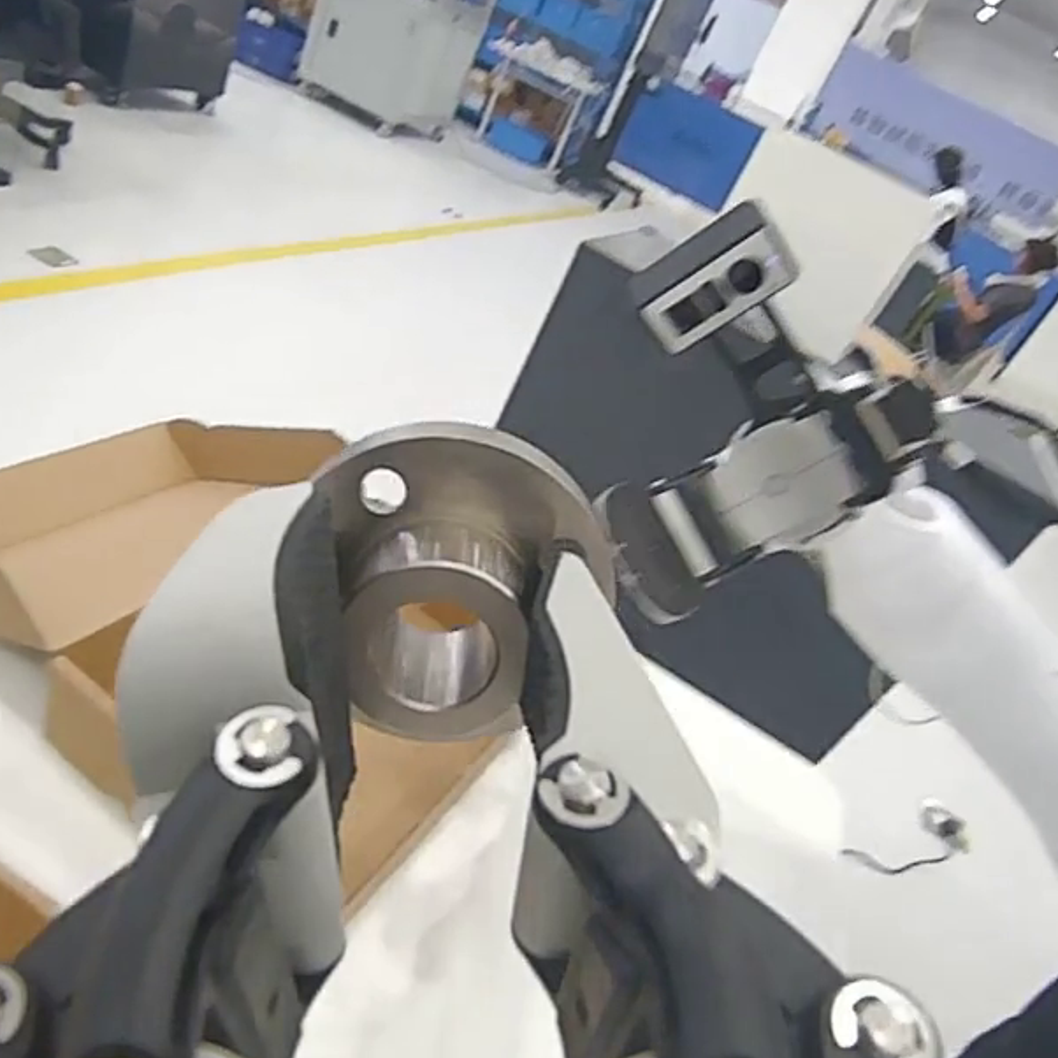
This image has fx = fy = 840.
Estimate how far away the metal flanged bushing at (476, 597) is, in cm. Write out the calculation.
Actual size ≈ 5.1 cm
Edges: (451, 426), (497, 732)
Apparent size = √((497 − 451)² + (732 − 426)²) = 309 px
Depth = focal length × actual size ÷ apparent size = 840 × 5.1 ÷ 309 = 13.9 cm
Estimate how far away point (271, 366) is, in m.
2.61
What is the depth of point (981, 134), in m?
5.61
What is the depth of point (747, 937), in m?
0.08
